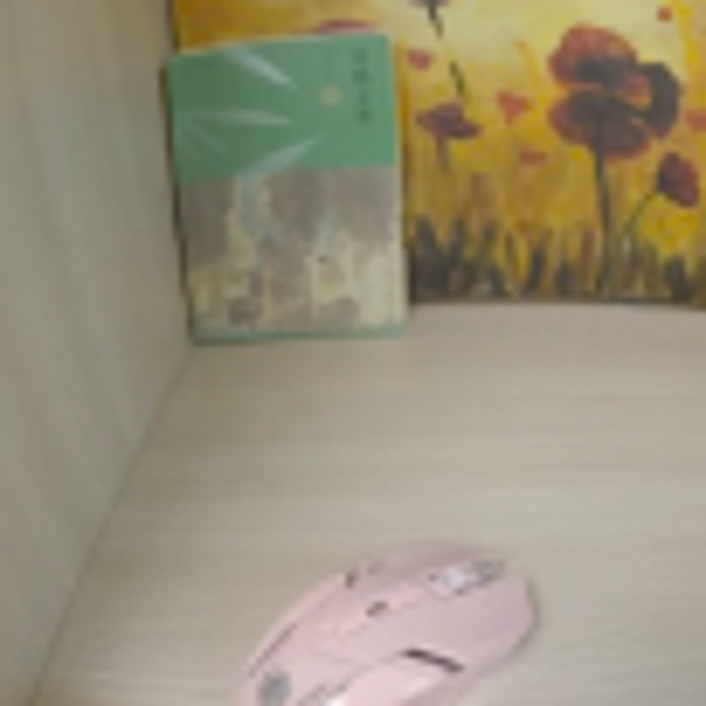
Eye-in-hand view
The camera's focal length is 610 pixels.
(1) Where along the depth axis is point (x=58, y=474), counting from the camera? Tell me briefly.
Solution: Close to 26.1 centimeters.
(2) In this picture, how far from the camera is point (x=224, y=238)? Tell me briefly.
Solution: Depth: 45.2 centimeters.
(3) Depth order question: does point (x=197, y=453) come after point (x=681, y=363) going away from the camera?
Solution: no
